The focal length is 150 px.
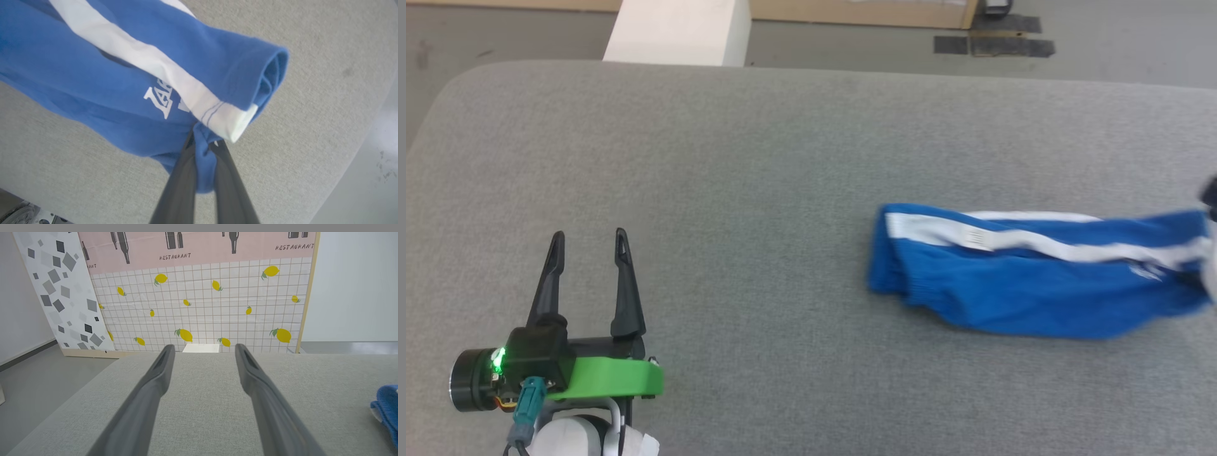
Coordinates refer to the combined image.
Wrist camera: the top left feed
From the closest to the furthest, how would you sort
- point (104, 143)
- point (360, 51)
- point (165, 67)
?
point (165, 67), point (104, 143), point (360, 51)

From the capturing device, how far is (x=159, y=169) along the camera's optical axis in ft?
0.516

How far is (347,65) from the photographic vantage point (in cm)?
17.7

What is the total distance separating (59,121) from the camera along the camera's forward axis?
0.142 metres

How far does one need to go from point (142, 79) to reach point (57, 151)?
118 mm

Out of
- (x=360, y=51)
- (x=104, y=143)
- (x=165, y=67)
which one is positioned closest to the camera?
(x=165, y=67)

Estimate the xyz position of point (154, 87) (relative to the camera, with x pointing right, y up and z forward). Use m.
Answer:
(-0.033, 0.018, 0.117)

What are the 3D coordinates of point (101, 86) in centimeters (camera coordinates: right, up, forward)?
(-7.1, 1.8, 11.2)

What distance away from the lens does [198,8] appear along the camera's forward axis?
0.145 m

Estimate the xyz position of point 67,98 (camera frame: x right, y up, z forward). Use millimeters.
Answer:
(-105, 10, 121)

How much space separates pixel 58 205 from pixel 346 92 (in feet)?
1.150

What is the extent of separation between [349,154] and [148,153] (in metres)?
0.244

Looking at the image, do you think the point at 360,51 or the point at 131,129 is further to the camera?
the point at 360,51

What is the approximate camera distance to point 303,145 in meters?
0.174

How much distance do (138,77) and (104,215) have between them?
155 mm

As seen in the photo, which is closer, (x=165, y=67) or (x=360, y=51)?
(x=165, y=67)

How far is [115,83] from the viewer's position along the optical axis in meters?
0.113

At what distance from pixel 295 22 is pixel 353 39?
0.085 meters

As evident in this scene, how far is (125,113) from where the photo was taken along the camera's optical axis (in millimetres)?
120

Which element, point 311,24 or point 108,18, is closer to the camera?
point 108,18

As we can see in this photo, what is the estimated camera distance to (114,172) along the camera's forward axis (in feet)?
0.502

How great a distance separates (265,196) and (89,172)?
19.1 centimetres

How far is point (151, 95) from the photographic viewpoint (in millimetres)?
117
